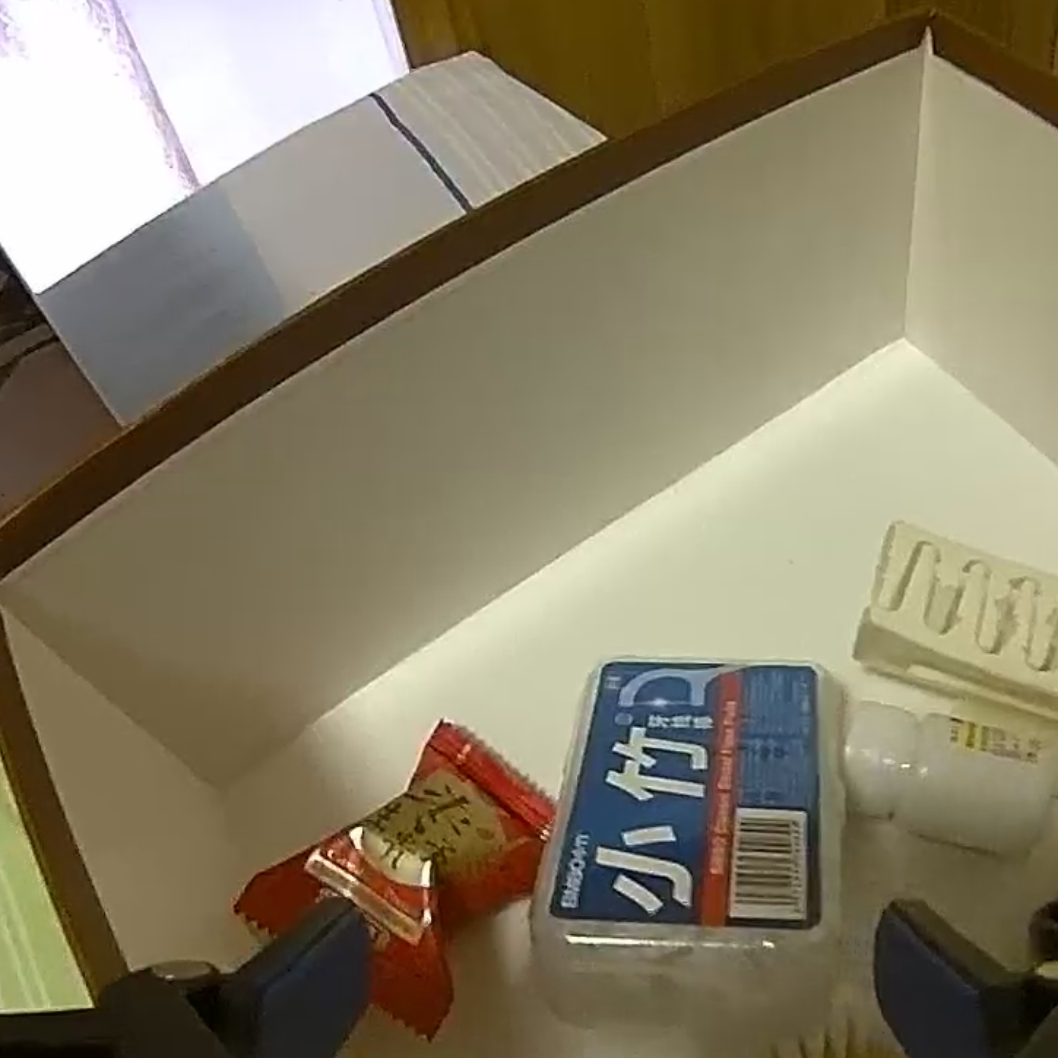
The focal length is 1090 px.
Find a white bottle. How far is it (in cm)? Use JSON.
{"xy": [959, 781], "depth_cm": 22.1}
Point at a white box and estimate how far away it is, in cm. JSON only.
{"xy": [643, 405], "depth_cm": 25.7}
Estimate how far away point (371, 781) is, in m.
0.261
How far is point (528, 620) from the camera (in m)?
0.276
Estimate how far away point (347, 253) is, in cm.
35.9
